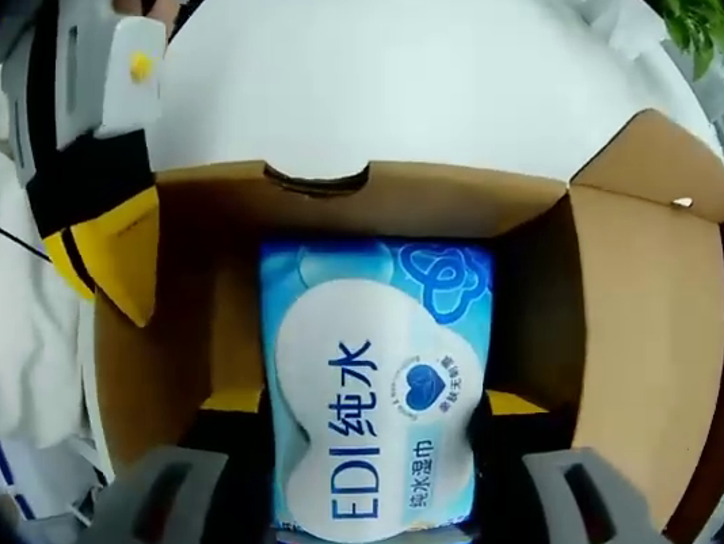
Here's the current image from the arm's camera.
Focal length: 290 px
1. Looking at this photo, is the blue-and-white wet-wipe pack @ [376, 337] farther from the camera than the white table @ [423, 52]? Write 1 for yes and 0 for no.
0
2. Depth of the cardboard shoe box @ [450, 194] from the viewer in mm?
76 mm
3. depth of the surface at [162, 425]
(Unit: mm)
91 mm
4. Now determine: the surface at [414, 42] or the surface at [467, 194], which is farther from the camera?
the surface at [414, 42]
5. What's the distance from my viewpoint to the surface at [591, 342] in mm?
61 mm
